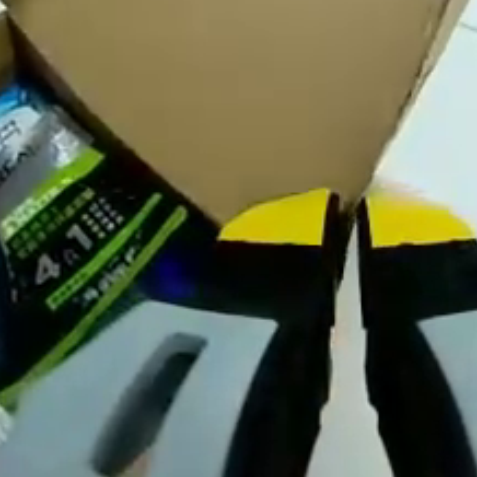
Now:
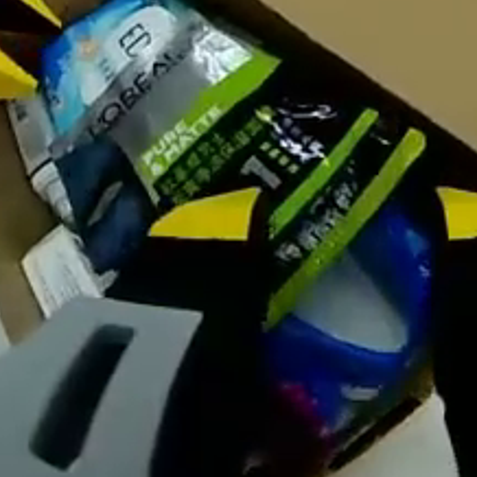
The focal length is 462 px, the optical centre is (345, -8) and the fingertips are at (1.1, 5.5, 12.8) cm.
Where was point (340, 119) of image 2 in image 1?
[137, 199]
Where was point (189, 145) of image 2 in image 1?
[34, 214]
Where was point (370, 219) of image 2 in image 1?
[142, 271]
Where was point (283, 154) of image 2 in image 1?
[95, 223]
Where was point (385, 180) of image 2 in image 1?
[156, 242]
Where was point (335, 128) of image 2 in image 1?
[134, 205]
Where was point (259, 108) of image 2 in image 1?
[84, 189]
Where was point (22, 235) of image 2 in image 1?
out of view
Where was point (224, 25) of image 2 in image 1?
[72, 124]
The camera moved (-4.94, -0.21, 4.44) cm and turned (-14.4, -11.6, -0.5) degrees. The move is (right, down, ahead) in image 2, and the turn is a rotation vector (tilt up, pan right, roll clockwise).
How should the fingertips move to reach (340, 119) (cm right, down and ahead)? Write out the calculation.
Same point in image 1: (137, 199)
Lens distortion: too large to triangulate
Depth ≈ 15.4 cm
Right of the camera = (x - centre x) × depth / focal length = (340 - 345) × 15.4 / 462 = -0.2 cm
Down from the camera = (y - centre y) × depth / focal length = (119 - (-8)) × 15.4 / 462 = 4.2 cm
From the fingertips = (right, down, depth) - fingertips = (-0.2, 4.2, 15.4) - (1.1, 5.5, 12.8) = (-1.3, -1.3, 2.6) cm
Would the fingertips close on that exact spot? no
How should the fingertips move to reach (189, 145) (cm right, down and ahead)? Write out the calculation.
Same point in image 1: (34, 214)
Lens distortion: too large to triangulate
Depth ≈ 16.4 cm
Right of the camera ≈ -6.0 cm
Down from the camera ≈ 5.9 cm
From the fingertips = (right, down, depth) - fingertips = (-6.0, 5.9, 16.4) - (1.1, 5.5, 12.8) = (-7.1, 0.4, 3.6) cm
Would the fingertips close on that exact spot? no
